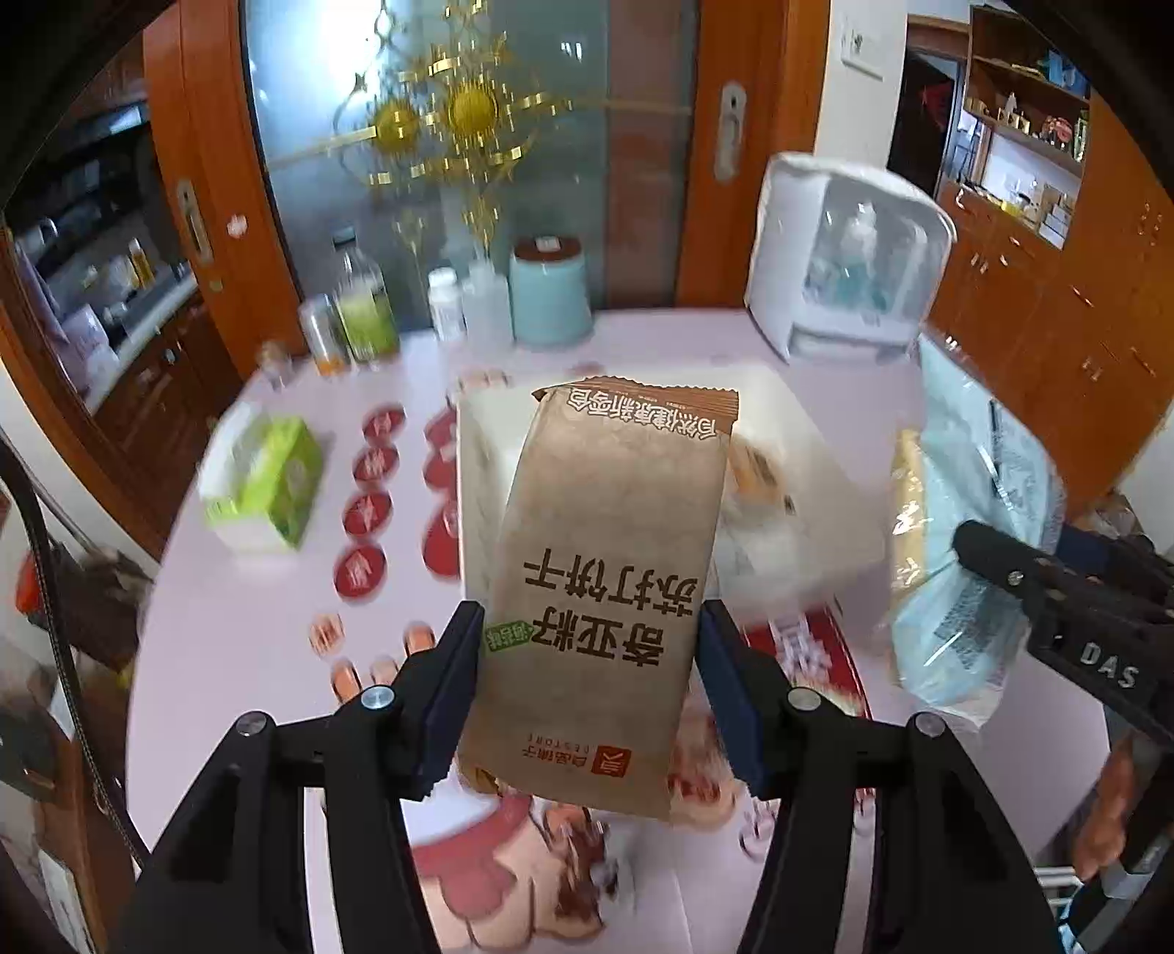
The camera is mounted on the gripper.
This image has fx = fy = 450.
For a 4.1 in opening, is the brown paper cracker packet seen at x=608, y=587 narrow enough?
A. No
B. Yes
B
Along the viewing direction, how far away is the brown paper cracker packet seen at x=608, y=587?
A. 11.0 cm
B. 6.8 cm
A
